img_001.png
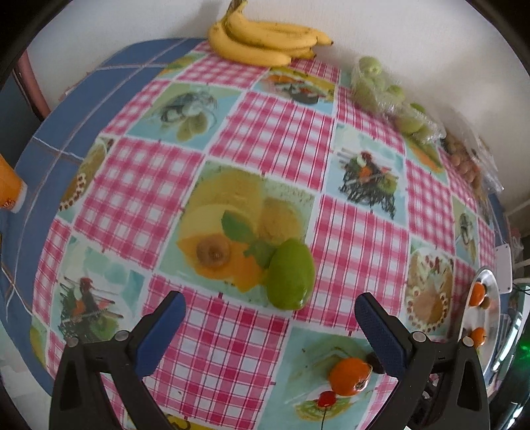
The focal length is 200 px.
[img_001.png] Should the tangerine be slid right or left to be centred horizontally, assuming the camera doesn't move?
left
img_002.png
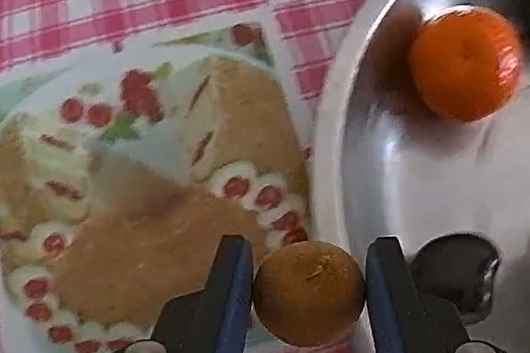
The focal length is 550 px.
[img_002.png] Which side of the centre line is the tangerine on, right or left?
right
